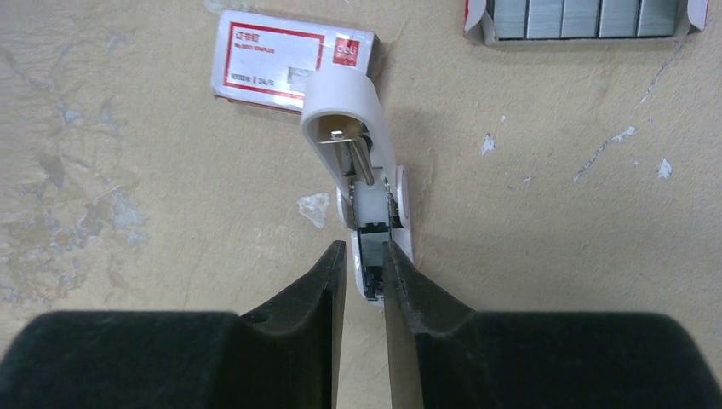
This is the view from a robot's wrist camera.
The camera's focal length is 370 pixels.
deeper of the point at column 332, row 352 and the point at column 598, row 138: point at column 598, row 138
point-to-point distance the point at column 398, row 309–the point at column 425, row 246 (cm): 8.9
distance from camera to the point at column 398, row 309 (cm): 8.7
direct distance the point at column 598, row 138–the point at column 427, row 134 (cm): 7.1
lens-to-point at column 425, row 246 distance (cm): 17.4
sensor-to-point at column 699, row 262 distance (cm): 15.4
